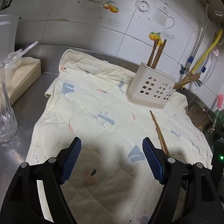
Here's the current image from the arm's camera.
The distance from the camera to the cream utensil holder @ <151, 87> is 345mm.
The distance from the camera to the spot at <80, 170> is 151mm.
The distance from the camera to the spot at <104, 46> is 371mm.
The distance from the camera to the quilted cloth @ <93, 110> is 276mm.
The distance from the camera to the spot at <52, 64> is 349mm.
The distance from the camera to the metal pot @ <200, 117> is 414mm.
